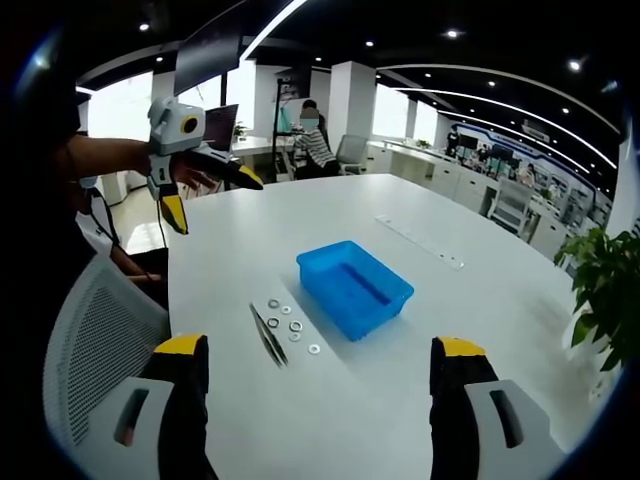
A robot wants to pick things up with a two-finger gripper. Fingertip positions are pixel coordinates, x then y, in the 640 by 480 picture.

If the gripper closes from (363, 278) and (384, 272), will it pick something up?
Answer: Yes

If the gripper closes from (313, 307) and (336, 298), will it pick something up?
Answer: Yes

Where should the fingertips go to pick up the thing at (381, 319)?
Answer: [[366, 312], [393, 331]]

